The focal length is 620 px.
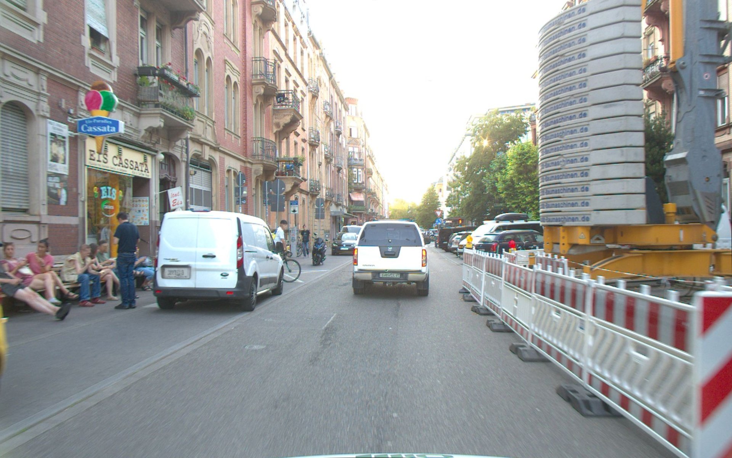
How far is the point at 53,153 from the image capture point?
1246 centimetres

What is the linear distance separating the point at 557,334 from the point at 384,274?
7384 mm

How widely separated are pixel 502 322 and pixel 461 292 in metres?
6.21

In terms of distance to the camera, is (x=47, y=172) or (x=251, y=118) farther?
(x=251, y=118)

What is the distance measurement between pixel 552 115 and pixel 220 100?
1490cm

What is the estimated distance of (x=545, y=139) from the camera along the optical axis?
1302 cm

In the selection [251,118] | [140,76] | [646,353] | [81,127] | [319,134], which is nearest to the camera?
[646,353]

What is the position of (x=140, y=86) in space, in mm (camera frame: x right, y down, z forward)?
(-6209, -3539, 16481)

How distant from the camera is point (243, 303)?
454 inches

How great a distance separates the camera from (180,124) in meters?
18.1

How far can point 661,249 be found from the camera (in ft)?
41.6

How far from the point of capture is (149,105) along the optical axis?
17.4m

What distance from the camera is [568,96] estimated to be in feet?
39.7

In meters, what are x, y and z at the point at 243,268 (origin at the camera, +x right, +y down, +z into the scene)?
(-2.33, 0.75, 11.16)

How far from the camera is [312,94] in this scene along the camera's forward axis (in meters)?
45.6

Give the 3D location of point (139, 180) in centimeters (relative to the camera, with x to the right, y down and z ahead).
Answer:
(-649, -119, 1722)

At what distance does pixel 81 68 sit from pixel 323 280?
896cm

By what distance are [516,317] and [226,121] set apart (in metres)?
18.8

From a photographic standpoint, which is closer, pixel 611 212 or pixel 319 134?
pixel 611 212

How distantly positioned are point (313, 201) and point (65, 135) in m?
33.7

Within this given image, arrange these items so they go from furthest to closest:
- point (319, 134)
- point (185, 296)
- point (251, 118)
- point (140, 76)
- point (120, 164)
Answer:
point (319, 134) → point (251, 118) → point (140, 76) → point (120, 164) → point (185, 296)

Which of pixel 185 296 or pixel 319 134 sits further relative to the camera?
pixel 319 134

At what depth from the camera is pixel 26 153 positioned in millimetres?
11857
